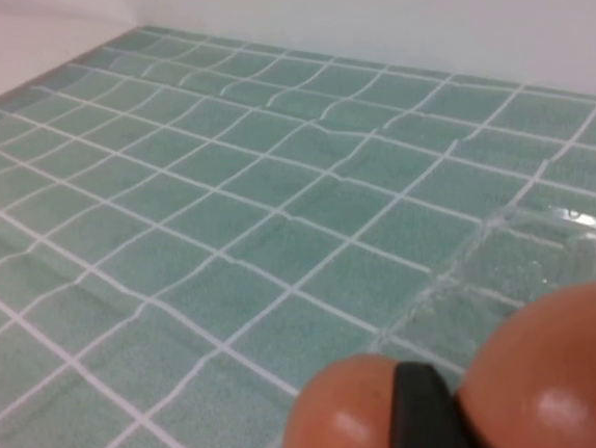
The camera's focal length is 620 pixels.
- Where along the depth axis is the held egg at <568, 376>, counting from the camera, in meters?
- I'd say 0.095 m.
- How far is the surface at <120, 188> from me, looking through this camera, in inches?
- Its depth is about 13.5 in.
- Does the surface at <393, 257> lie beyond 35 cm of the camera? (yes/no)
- No
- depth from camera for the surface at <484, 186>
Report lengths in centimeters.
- The camera is 29.5 cm from the surface at <484, 186>.
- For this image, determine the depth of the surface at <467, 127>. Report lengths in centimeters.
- Close to 33.8 cm.
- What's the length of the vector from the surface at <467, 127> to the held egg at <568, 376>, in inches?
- Just about 10.2 in.
